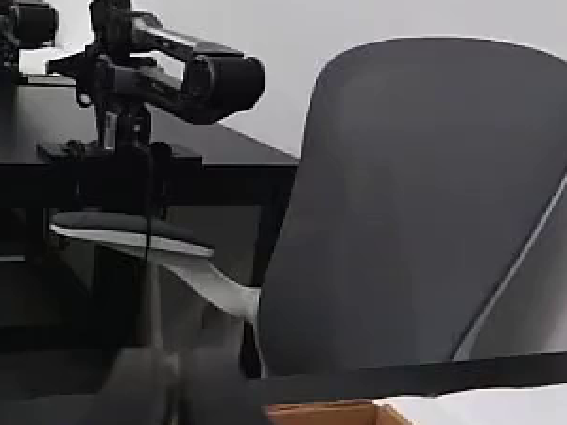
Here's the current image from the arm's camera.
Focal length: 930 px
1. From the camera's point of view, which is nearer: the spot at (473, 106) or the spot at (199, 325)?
In the comparison between the spot at (473, 106) and the spot at (199, 325), the closer to the camera is the spot at (473, 106).
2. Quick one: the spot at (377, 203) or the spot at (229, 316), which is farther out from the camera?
Between the spot at (229, 316) and the spot at (377, 203), the object deeper in the scene is the spot at (229, 316).
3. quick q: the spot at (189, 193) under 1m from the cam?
No
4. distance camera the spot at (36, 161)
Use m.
The spot at (36, 161) appears at a camera distance of 1.38m.
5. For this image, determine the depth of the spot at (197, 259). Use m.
The spot at (197, 259) is at a depth of 1.41m.
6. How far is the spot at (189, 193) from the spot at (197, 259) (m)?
A string stretched from the spot at (189, 193) to the spot at (197, 259) would measure 0.14m.
